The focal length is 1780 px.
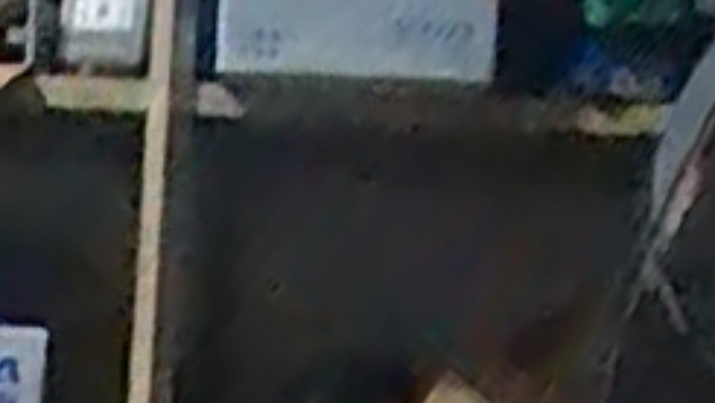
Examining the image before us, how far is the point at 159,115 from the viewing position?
1574mm

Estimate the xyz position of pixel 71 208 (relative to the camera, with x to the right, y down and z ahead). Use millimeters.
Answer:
(-254, 6, 1573)

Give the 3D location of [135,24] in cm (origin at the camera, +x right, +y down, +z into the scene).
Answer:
(-20.0, -15.9, 159.9)

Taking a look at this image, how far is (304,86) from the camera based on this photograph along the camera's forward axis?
1.53 m

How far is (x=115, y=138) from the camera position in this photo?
1.58 m

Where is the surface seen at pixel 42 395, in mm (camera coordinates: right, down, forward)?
(-274, 169, 1540)

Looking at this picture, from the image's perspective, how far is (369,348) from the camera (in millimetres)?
1650

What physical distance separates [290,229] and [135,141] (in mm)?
160

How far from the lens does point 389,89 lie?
149.8 centimetres

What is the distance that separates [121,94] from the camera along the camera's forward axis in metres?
1.57

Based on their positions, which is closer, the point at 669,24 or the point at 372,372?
the point at 669,24

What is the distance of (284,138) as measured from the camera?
1.56m

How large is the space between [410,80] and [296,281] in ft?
0.86

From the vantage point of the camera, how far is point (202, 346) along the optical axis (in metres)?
1.73

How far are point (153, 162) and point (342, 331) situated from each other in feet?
0.79

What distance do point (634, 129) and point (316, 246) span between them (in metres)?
0.30

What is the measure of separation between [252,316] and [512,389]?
0.26 meters

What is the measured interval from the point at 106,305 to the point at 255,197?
0.549 ft

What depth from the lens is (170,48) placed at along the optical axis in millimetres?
1586
